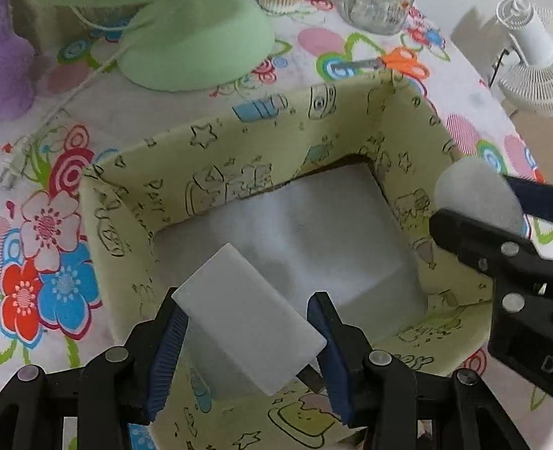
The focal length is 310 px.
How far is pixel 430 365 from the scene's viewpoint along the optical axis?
0.12 metres

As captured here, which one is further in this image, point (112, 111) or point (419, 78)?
point (419, 78)

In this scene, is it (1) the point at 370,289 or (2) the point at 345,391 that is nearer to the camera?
(2) the point at 345,391

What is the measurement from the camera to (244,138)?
6.08 inches

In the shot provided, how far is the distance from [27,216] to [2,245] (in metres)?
0.04

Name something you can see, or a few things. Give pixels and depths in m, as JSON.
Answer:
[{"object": "box", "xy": [122, 188], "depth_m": 0.142}]

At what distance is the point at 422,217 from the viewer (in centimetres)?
19.2

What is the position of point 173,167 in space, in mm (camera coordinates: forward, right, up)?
(146, -51, 29)

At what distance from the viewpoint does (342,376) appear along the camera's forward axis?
0.07 metres

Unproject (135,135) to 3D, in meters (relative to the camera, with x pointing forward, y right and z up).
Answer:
(0.243, -0.122, 0.079)

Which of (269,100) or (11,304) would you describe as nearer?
(269,100)

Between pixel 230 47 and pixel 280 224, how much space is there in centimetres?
18.5

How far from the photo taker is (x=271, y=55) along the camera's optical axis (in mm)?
287

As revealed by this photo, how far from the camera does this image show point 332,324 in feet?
0.31

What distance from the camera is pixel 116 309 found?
0.11m

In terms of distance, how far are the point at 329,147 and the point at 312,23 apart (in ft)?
0.72

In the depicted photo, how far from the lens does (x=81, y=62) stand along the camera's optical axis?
267 mm

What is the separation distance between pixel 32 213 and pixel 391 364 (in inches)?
11.17
